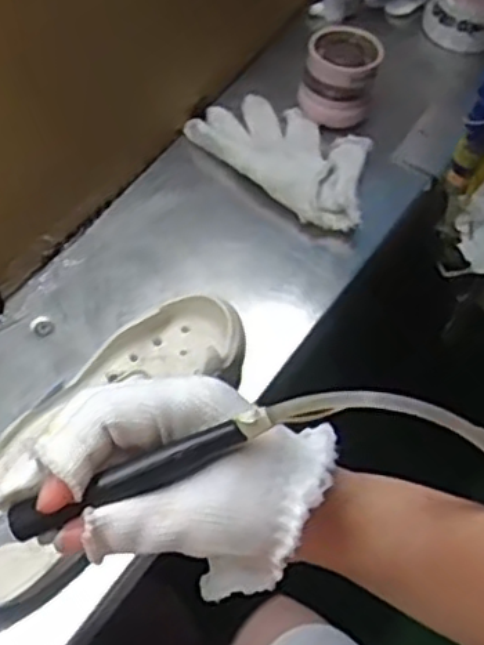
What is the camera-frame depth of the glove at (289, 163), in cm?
77.7
